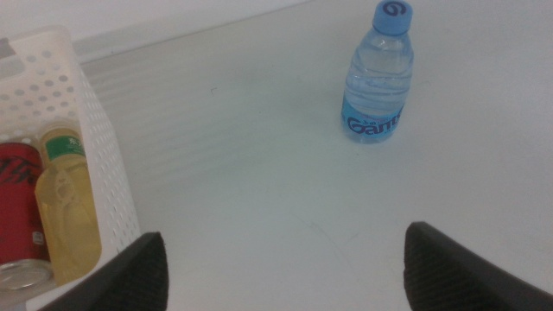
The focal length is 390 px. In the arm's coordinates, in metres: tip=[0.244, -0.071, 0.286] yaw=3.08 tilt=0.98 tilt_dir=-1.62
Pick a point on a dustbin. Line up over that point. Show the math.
Dustbin: at (98, 148)
Where the gripper would land: below the image
Offset right in the image ≈ -0.158 m
Offset up in the image ≈ 0.158 m
Image right, in the arm's axes = (cos(yaw), sin(yaw)) = (cos(3.08), sin(3.08)) = (-0.998, 0.062)
Image up, in the arm's axes = (-sin(yaw), cos(yaw)) = (-0.062, -0.998)
Move = offset right × image right + offset up × image up = -0.158 × (-0.998, 0.062) + 0.158 × (-0.062, -0.998) = (0.148, -0.167) m
Goal = tip + move = (0.244, -0.071) + (0.148, -0.167) = (0.392, -0.238) m
Length of the move = √(0.148² + (-0.167)²) = 0.223 m
Lined up before the move (within 0.02 m)? 0.223 ≥ 0.02, so no
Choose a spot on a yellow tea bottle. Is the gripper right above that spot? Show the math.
Yellow tea bottle: at (66, 207)
Where the gripper would land: below the image
Offset right in the image ≈ -0.193 m
Offset up in the image ≈ 0.121 m
Image right, in the arm's axes = (cos(yaw), sin(yaw)) = (cos(3.08), sin(3.08)) = (-0.998, 0.062)
Image up, in the arm's axes = (-sin(yaw), cos(yaw)) = (-0.062, -0.998)
Move = offset right × image right + offset up × image up = -0.193 × (-0.998, 0.062) + 0.121 × (-0.062, -0.998) = (0.185, -0.133) m
Goal = tip + move = (0.244, -0.071) + (0.185, -0.133) = (0.429, -0.204) m
Length of the move = √(0.185² + (-0.133)²) = 0.228 m
Lined up (within 0.02 m)? 0.228 ≥ 0.02, so no
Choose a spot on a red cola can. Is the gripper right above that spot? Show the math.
Red cola can: at (17, 199)
Where the gripper would land: below the image
Offset right in the image ≈ -0.239 m
Offset up in the image ≈ 0.131 m
Image right, in the arm's axes = (cos(yaw), sin(yaw)) = (cos(3.08), sin(3.08)) = (-0.998, 0.062)
Image up, in the arm's axes = (-sin(yaw), cos(yaw)) = (-0.062, -0.998)
Move = offset right × image right + offset up × image up = -0.239 × (-0.998, 0.062) + 0.131 × (-0.062, -0.998) = (0.230, -0.146) m
Goal = tip + move = (0.244, -0.071) + (0.230, -0.146) = (0.474, -0.217) m
Length of the move = √(0.230² + (-0.146)²) = 0.272 m
Lined up (within 0.02 m)? 0.272 ≥ 0.02, so no
